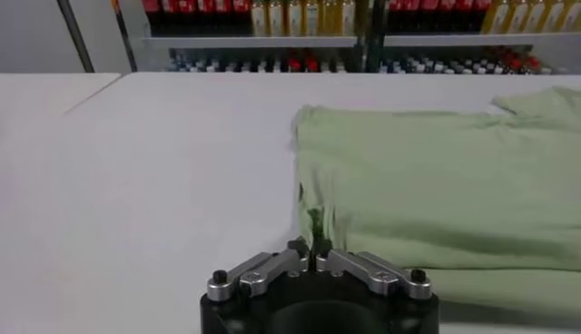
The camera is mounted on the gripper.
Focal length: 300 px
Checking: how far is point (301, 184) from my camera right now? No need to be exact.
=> From where the picture was taken, point (301, 184) is about 13 inches away.
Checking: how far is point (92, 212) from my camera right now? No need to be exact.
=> From where the picture was taken, point (92, 212) is about 12 inches away.
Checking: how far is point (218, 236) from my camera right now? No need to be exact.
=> From where the picture was taken, point (218, 236) is about 11 inches away.
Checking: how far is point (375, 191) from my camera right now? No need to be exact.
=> From where the picture was taken, point (375, 191) is about 12 inches away.
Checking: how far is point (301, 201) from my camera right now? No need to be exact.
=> From where the picture was taken, point (301, 201) is about 12 inches away.
